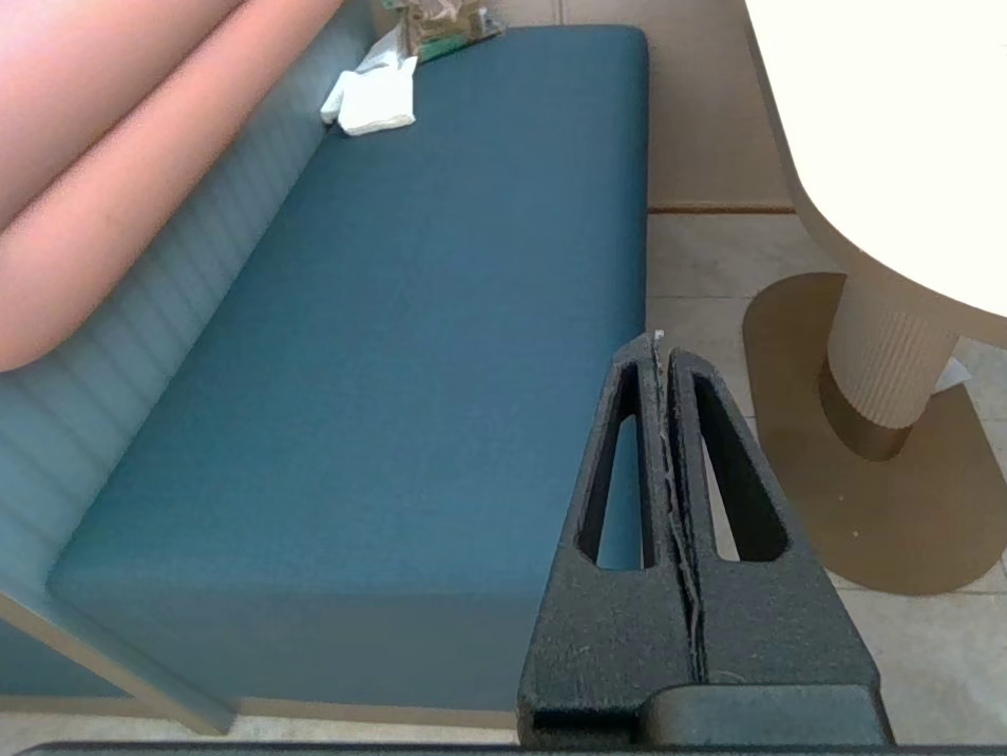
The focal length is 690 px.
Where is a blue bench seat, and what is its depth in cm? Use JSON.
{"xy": [392, 348], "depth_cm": 70.3}
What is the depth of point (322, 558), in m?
0.538
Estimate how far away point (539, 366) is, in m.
0.681
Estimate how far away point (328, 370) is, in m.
0.687
